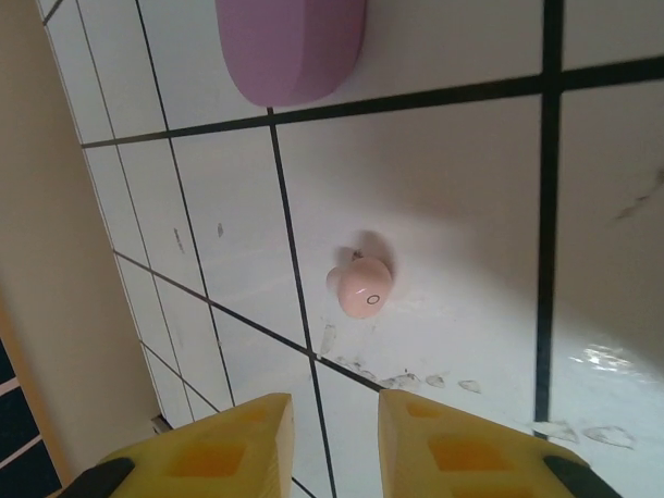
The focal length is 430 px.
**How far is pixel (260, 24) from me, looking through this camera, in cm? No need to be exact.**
11

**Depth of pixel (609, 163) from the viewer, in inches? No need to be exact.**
3

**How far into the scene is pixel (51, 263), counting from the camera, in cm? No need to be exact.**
44

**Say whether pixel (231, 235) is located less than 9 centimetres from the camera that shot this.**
nope

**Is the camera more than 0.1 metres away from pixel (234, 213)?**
yep

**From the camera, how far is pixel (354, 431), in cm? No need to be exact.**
18

